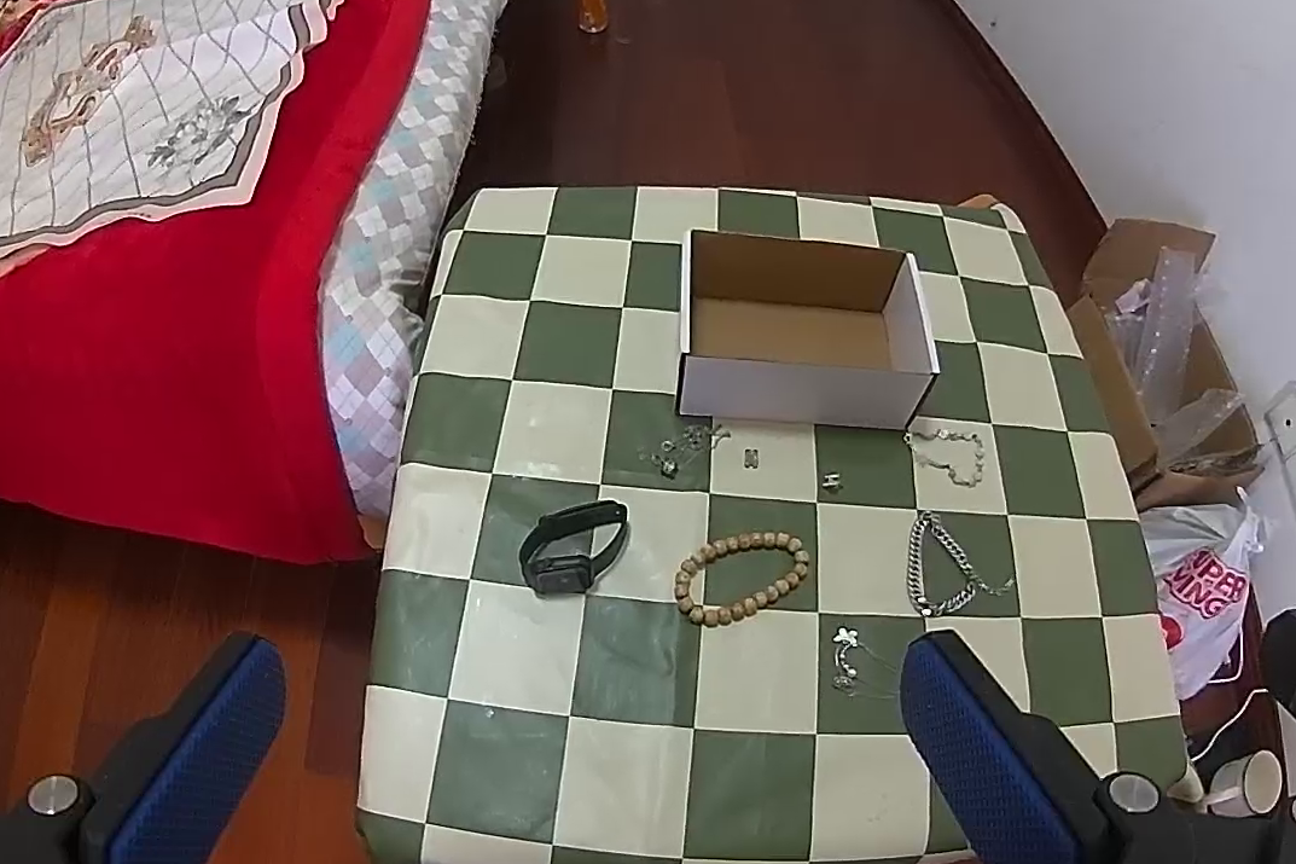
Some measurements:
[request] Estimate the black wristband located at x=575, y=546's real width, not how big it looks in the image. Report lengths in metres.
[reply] 0.071 m.
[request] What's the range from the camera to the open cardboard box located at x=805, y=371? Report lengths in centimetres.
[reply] 47.8 cm.
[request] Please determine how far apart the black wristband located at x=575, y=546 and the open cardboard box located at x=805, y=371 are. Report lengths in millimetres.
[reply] 191 mm.
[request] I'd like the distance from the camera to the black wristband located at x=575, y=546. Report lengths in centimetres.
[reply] 48.1 cm.
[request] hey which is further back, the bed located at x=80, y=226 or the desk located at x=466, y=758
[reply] The bed.
